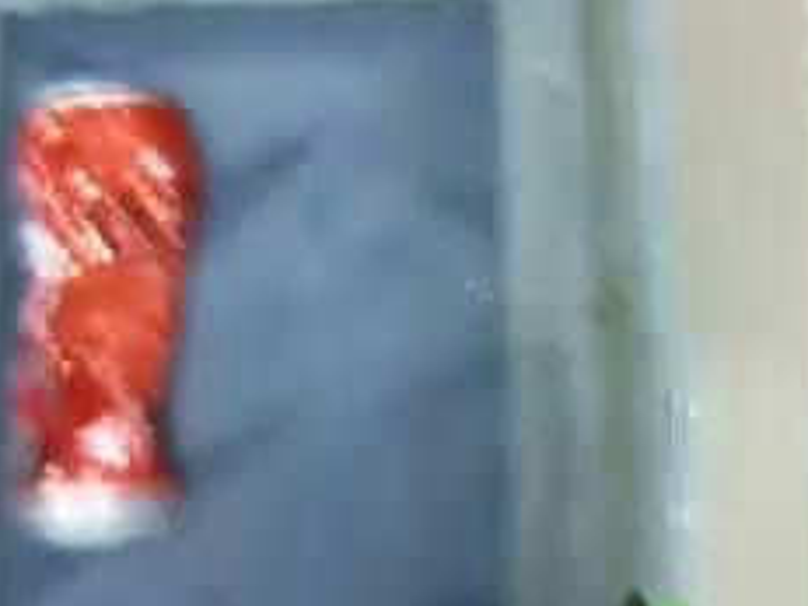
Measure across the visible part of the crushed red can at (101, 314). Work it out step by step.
True span ≈ 4.4 cm
Endpoints: (23, 314), (181, 316)
Apparent span = √((181 - 23)² + (316 - 314)²) = 158 px
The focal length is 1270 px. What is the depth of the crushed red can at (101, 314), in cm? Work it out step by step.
Depth = focal length · true span / apparent span = 1270 · 4.4 / 158 = 35.4 cm
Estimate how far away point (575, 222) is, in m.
0.376
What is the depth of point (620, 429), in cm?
33.8
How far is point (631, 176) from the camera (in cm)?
32.9
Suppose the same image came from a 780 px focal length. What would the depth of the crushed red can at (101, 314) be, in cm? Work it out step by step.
Depth = focal length · true span / apparent span = 780 · 4.4 / 158 = 21.7 cm
